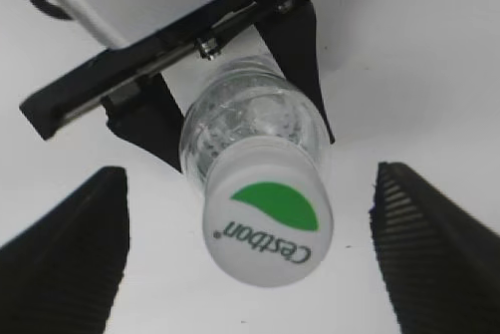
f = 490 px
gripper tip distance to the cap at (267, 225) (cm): 1.4
